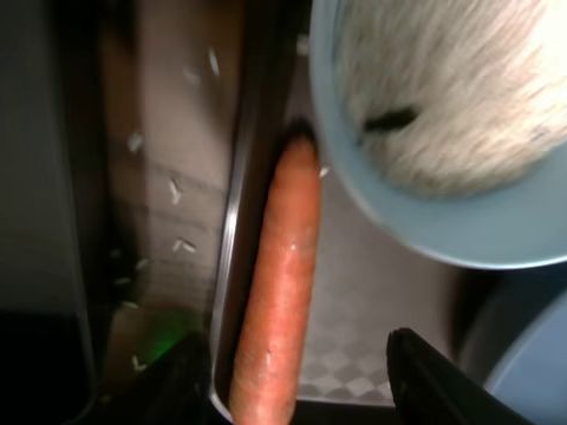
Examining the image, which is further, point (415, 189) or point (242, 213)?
point (242, 213)

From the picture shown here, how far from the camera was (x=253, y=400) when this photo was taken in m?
0.161

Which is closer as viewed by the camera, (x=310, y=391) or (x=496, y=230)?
(x=496, y=230)

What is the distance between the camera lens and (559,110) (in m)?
0.123

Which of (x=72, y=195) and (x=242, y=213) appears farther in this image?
(x=242, y=213)

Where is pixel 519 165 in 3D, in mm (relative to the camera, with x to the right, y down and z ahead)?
(81, -16, 128)

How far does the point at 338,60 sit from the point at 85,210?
8.8 cm

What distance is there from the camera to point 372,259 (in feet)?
0.533

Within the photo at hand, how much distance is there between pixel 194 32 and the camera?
0.404 ft

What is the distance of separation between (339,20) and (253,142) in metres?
0.050

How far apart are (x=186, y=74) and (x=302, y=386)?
15.8 cm

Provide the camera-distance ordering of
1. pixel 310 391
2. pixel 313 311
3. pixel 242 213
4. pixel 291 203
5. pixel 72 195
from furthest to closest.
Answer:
pixel 310 391 > pixel 313 311 > pixel 242 213 > pixel 291 203 > pixel 72 195

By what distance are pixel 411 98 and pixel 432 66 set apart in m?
0.011

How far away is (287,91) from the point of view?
13.0cm

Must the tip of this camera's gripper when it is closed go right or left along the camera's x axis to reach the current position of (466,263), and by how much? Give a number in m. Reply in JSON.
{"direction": "right", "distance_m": 0.049}

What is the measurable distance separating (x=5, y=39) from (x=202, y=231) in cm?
8.8

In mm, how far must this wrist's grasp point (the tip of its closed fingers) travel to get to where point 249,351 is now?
66

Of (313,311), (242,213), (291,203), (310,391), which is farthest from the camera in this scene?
(310,391)

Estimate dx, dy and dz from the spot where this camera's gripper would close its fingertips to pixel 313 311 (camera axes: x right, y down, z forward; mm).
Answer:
(11, 11, 79)

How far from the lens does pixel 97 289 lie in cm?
13.5

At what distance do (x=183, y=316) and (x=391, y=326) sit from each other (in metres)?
0.097

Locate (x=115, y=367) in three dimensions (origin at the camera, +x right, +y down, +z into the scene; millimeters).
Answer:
(-82, 76, 189)

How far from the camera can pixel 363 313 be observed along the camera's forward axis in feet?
0.578

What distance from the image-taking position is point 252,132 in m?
0.137

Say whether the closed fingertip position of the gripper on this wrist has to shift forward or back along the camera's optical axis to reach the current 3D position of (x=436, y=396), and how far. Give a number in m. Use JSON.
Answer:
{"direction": "back", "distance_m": 0.031}

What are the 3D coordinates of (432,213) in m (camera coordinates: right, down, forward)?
(0.048, 0.000, 0.120)

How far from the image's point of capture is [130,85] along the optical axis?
13.0 centimetres
